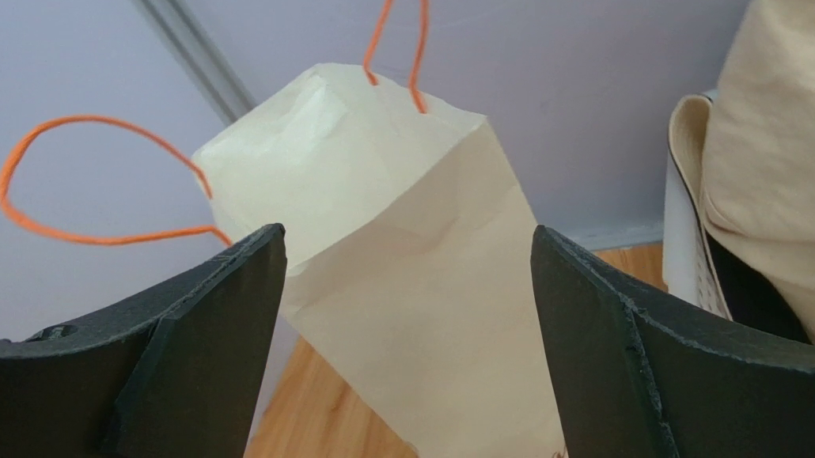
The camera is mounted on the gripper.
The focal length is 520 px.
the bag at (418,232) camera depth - 8 inches
